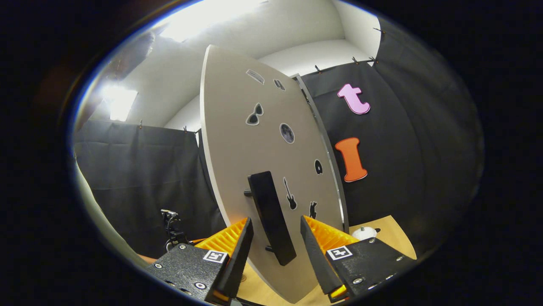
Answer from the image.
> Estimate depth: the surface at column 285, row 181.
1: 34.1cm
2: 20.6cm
2
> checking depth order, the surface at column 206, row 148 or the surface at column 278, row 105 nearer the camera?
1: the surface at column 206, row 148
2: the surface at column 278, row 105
1
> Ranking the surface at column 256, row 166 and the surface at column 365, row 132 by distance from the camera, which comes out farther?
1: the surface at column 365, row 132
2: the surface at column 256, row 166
1
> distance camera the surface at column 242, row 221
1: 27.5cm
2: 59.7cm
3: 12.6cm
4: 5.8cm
3
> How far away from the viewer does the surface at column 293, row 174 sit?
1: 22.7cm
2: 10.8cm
1
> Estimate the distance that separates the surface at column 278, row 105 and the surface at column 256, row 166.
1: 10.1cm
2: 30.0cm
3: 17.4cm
3
